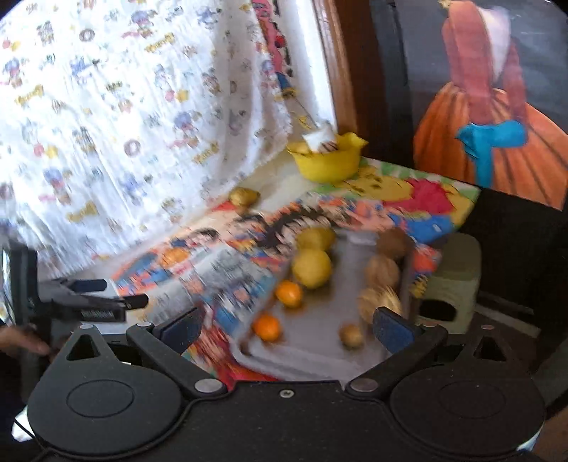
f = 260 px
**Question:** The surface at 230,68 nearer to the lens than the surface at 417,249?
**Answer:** nope

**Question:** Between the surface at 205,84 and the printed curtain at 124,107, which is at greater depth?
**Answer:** That's the surface at 205,84.

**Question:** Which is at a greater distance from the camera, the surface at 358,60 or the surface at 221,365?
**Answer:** The surface at 358,60 sits farther back.

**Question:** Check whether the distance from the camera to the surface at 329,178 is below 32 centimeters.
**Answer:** nope

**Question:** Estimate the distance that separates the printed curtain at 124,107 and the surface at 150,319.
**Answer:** About 40.8 centimeters.

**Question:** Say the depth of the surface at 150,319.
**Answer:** Around 37.9 centimeters.

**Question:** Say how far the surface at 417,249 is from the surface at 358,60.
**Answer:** Roughly 62.1 centimeters.

